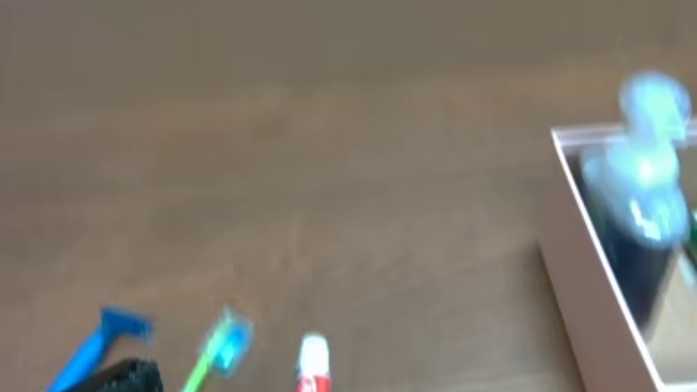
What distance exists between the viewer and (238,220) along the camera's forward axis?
506mm

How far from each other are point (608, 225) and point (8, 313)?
0.422 metres

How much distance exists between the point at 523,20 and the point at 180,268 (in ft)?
1.343

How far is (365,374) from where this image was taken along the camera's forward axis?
379 millimetres

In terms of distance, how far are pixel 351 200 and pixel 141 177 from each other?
0.201 m

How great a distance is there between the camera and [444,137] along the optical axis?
554 mm

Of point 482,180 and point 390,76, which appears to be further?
point 390,76

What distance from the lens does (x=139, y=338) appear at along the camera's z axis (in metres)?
0.427

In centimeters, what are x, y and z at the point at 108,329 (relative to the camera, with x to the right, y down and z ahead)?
(-16.4, 9.3, 43.7)

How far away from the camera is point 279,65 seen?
2.035 ft

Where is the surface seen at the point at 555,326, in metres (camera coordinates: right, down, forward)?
(0.142, 0.089, 0.383)

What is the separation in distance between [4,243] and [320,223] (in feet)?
0.845

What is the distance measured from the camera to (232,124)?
614 millimetres

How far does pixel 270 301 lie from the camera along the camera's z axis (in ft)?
1.430

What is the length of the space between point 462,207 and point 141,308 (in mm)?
255

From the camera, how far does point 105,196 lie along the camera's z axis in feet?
1.807

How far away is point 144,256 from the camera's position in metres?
0.488

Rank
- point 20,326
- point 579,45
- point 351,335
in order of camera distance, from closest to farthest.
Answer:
point 351,335
point 20,326
point 579,45

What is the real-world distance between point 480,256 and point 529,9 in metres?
0.292

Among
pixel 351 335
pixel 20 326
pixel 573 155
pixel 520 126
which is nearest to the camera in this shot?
pixel 573 155

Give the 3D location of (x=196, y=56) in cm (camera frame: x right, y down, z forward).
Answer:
(-14.8, -13.9, 61.0)

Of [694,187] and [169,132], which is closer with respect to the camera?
[694,187]

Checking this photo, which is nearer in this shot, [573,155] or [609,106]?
[573,155]
